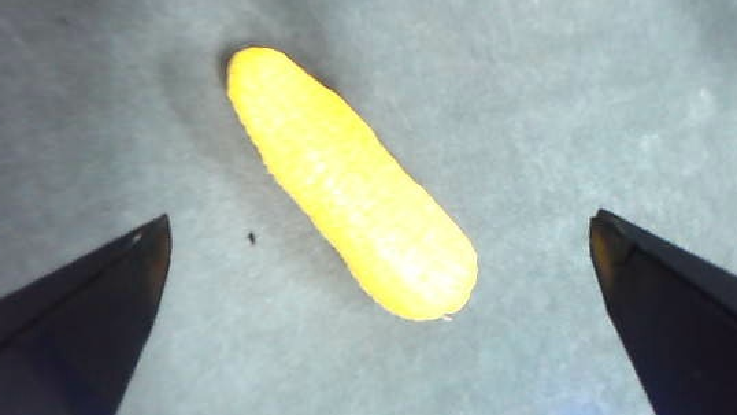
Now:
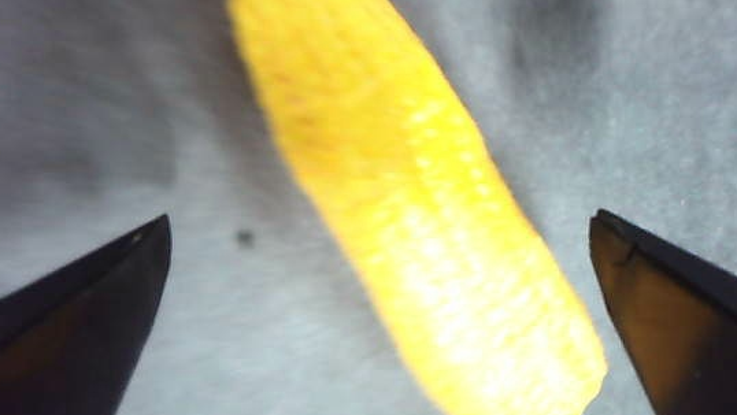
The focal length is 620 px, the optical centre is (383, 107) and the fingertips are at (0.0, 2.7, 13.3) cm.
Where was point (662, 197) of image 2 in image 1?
[497, 177]
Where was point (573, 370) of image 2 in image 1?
[457, 256]
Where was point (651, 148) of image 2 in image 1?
[481, 148]
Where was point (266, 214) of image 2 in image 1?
[261, 220]
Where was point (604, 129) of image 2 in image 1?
[449, 141]
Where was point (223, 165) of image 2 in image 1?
[231, 193]
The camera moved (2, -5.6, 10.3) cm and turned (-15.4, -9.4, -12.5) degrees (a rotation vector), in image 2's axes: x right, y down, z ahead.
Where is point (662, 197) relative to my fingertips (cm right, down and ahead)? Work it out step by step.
In image 1: (497, 177)
Lens distortion: small
With the camera's turn undone = (497, 177) rotated by (15.4, 9.4, 12.5) degrees = (606, 45)
Parallax in y = 45 - 197 = -152 px
Pixels from centre = 45 - 107 = -62 px
Depth = (focal length * move down - pixels from centre * move ahead) / parallax = (620 * (-5.6) - (-62) * 10.3) / (-152) = (-3472 - (-638.6)) / (-152) = -2833.4 / (-152) = 18.6 cm
Right of the camera = (x - centre x) * depth / focal length = (662 - 383) * 18.6 / 620 = 8.4 cm
Down from the camera = (y - centre y) * depth / focal length = (197 - 107) * 18.6 / 620 = 2.7 cm
From the fingertips = (right, down, depth) - fingertips = (8.4, 2.7, 18.6) - (0.0, 2.7, 13.3) = (8.4, 0.0, 5.3) cm
Between the fingers? no
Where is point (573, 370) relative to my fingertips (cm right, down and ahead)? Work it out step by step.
In image 1: (457, 256)
Lens distortion: small
With the camera's turn undone = (457, 256) rotated by (15.4, 9.4, 12.5) degrees = (543, 113)
Parallax in y = 113 - 370 = -257 px
Pixels from centre = 113 - 107 = 6 px
Depth = (focal length * move down - pixels from centre * move ahead) / parallax = (620 * (-5.6) - 6 * 10.3) / (-257) = (-3472 - 61.8) / (-257) = -3533.8 / (-257) = 13.8 cm
Right of the camera = (x - centre x) * depth / focal length = (573 - 383) * 13.8 / 620 = 4.2 cm
Down from the camera = (y - centre y) * depth / focal length = (370 - 107) * 13.8 / 620 = 5.9 cm
From the fingertips = (right, down, depth) - fingertips = (4.2, 5.9, 13.8) - (0.0, 2.7, 13.3) = (4.2, 3.2, 0.5) cm
Between the fingers? no
